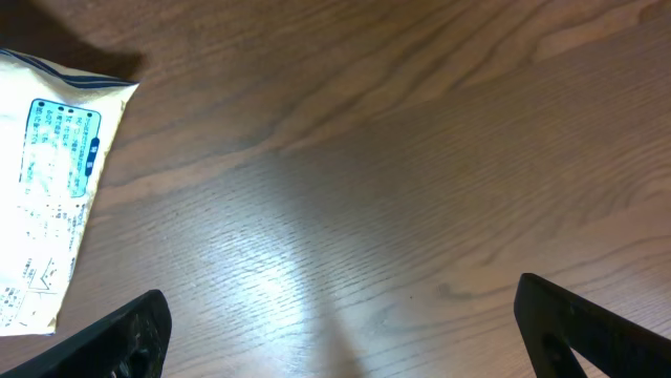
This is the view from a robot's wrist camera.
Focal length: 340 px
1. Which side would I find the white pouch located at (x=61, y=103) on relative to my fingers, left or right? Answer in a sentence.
With respect to the fingers, the white pouch located at (x=61, y=103) is located on the left.
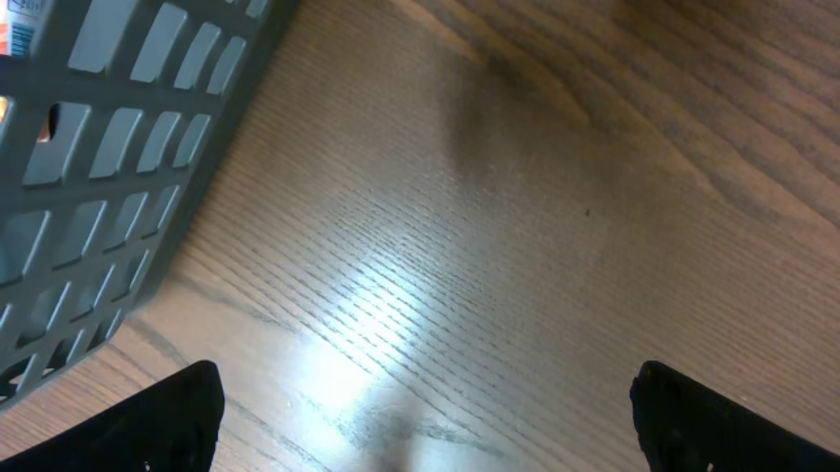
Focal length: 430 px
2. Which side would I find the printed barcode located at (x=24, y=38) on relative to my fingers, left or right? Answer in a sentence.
With respect to the fingers, the printed barcode located at (x=24, y=38) is located on the left.
